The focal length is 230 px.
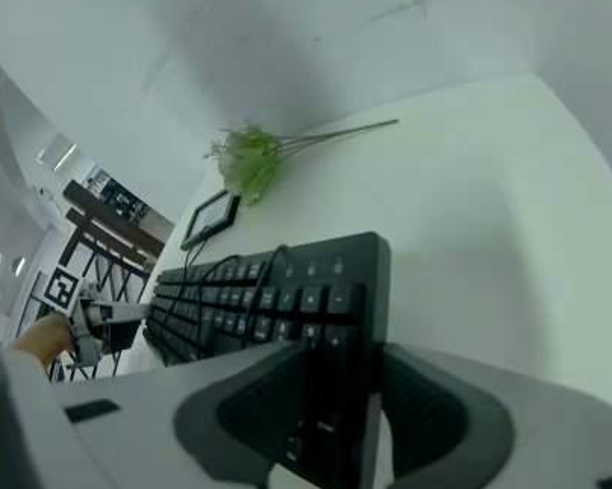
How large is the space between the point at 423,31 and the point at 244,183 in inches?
14.12

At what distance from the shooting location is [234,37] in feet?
1.004

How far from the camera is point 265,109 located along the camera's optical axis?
0.424 m

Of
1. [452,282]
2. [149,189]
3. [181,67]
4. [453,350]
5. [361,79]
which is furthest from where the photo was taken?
[149,189]

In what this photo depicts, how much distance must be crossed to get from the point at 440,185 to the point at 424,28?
0.807ft

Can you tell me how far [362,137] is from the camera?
0.318m

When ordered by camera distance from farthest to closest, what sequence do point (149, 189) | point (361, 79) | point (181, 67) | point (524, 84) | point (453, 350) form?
point (149, 189) → point (181, 67) → point (361, 79) → point (524, 84) → point (453, 350)

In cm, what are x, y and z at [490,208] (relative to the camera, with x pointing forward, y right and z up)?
(16.2, 16.4, 3.1)

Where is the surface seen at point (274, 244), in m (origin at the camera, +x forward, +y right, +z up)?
(0.308, -0.042, 0.000)

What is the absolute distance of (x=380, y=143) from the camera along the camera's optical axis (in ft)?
0.945

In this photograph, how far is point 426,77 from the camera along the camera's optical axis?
273 mm

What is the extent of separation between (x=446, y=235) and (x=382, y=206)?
78 mm

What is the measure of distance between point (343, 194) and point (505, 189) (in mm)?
183

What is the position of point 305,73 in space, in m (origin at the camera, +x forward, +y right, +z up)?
(0.336, -0.011, 0.292)

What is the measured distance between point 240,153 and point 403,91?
286mm

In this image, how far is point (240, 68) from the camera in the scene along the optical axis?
358 mm

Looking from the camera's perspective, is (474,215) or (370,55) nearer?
(474,215)

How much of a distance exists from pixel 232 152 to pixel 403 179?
0.264m

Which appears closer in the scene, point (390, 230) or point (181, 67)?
point (390, 230)

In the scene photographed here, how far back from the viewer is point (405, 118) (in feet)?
0.937

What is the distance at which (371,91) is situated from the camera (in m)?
0.327

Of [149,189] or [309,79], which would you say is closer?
[309,79]

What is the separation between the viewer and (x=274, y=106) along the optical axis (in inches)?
16.24
